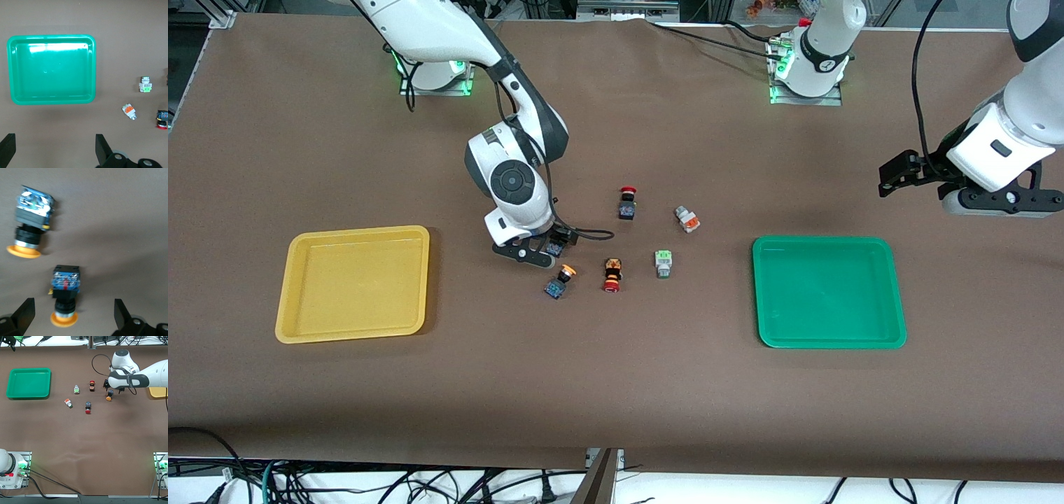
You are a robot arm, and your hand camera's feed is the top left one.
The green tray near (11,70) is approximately 33cm in width.
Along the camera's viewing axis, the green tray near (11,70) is 51cm out.
